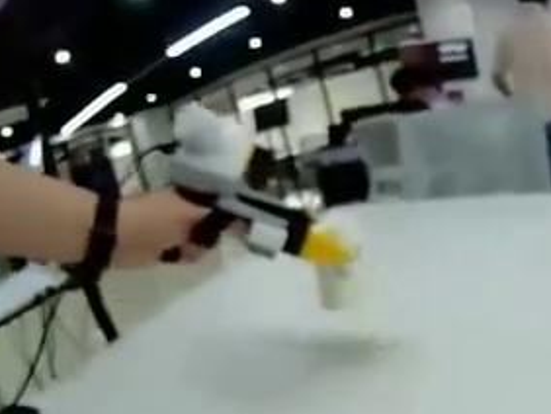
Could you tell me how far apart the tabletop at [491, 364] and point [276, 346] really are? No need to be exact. About 0.28 metres.
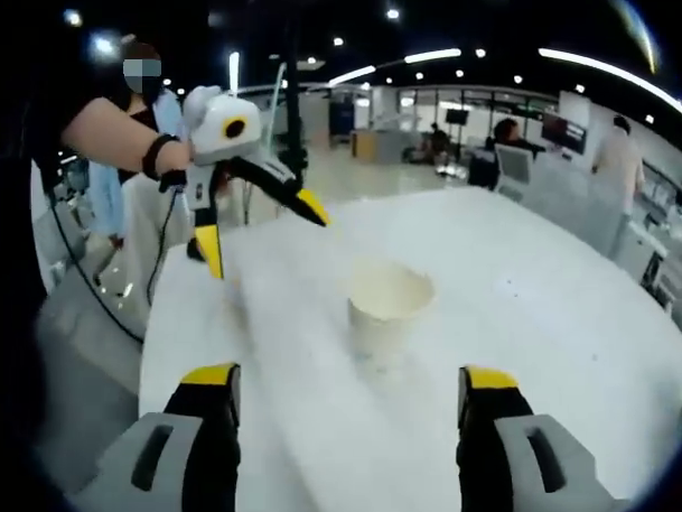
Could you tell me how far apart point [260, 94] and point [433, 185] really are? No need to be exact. About 4.46 metres.
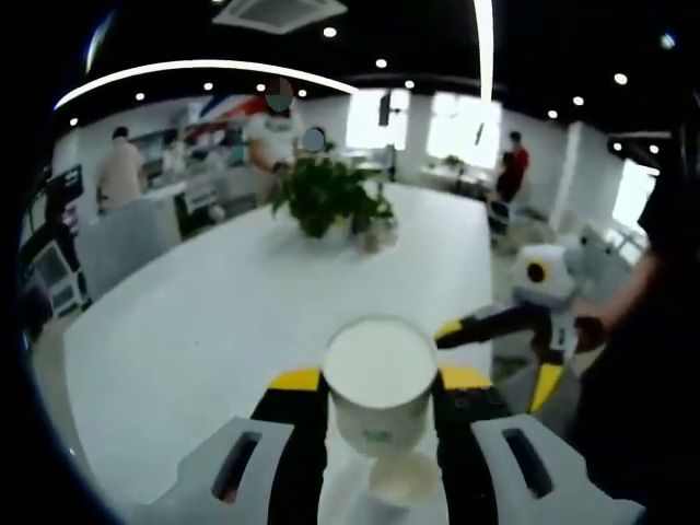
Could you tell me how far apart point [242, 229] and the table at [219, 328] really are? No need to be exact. About 0.62 metres.
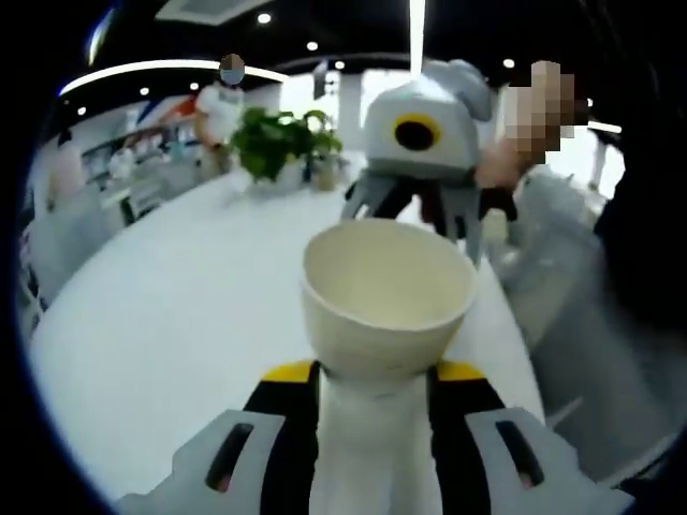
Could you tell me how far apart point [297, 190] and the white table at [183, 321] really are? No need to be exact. About 0.59 metres.
